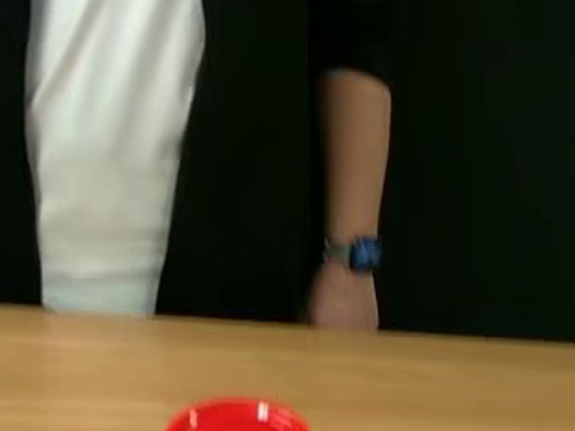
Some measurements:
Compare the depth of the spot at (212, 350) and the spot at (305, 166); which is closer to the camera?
the spot at (212, 350)

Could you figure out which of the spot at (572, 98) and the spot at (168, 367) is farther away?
the spot at (572, 98)

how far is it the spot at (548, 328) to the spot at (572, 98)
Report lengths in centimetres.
29.2 centimeters

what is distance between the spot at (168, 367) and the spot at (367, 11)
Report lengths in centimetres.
38.0 centimeters

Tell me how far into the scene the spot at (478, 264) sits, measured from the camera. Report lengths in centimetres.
87.7 centimeters

